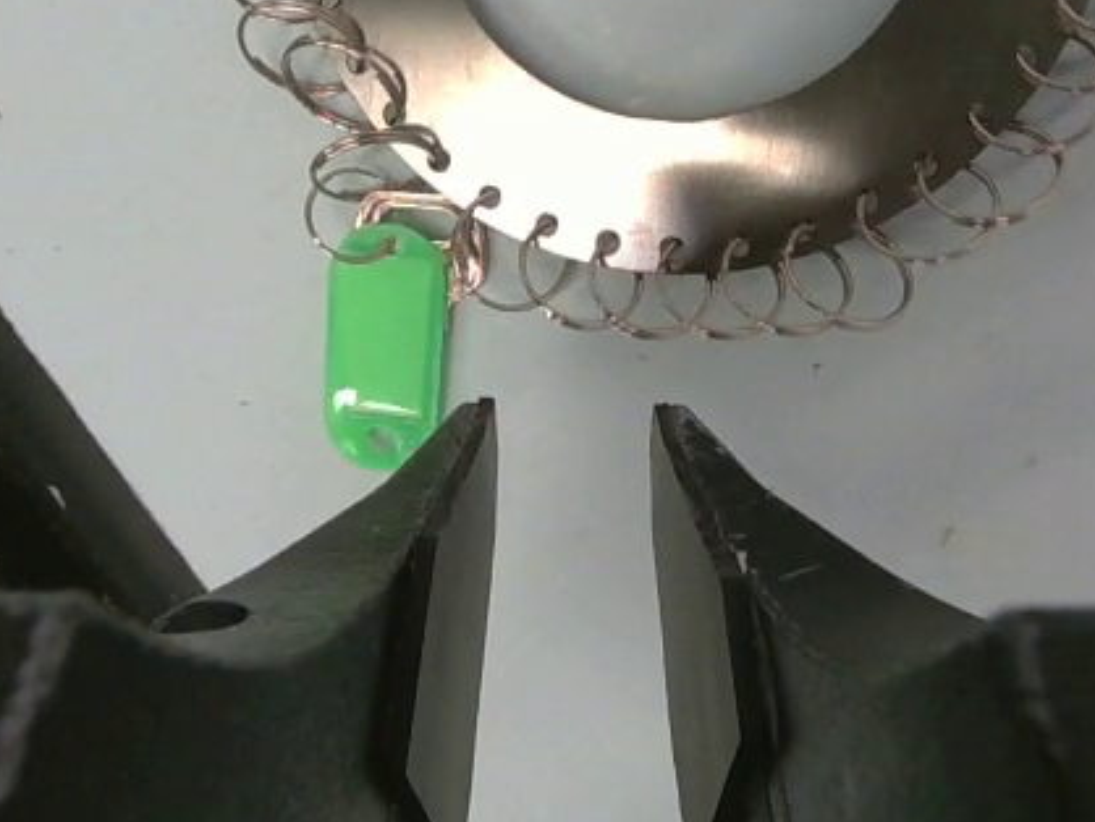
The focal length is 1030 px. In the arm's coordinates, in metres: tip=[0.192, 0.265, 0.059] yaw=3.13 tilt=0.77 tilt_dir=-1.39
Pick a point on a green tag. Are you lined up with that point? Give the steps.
Green tag: at (391, 302)
Where the gripper would land if lowered vertically: (619, 362)
Offset right in the image: about -0.041 m
Offset up in the image: about 0.013 m
Image right, in the arm's axes = (cos(yaw), sin(yaw)) = (cos(3.13), sin(3.13)) = (-1.000, 0.012)
Image up, in the arm's axes = (-sin(yaw), cos(yaw)) = (-0.012, -1.000)
Move = offset right * image right + offset up * image up = -0.041 * (-1.000, 0.012) + 0.013 * (-0.012, -1.000) = (0.041, -0.013) m
Goal = tip + move = (0.192, 0.265) + (0.041, -0.013) = (0.233, 0.252) m
Length of the move = sqrt(0.041^2 + (-0.013)^2) = 0.043 m
Lined up (within 0.02 m)? 0.043 >= 0.02, so no
